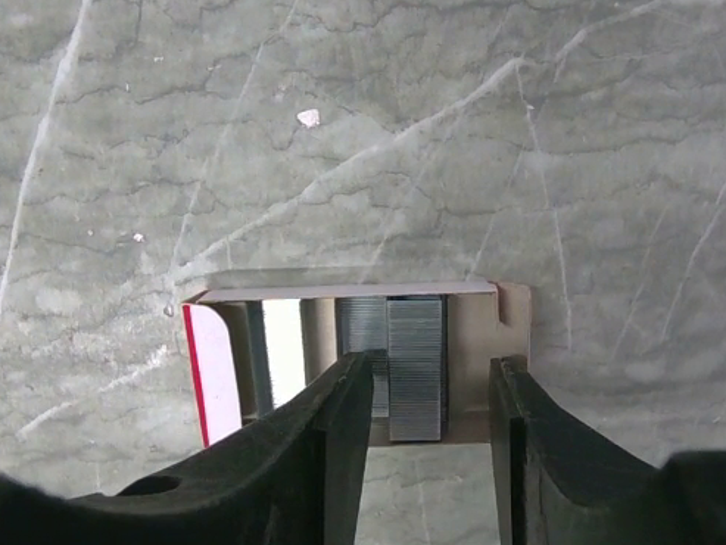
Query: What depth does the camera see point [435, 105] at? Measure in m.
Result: 0.138 m
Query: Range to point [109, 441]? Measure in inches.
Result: 6.7 in
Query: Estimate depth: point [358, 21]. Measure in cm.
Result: 13.4 cm
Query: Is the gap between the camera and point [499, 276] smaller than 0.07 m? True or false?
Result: False
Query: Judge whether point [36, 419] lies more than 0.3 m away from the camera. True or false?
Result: False
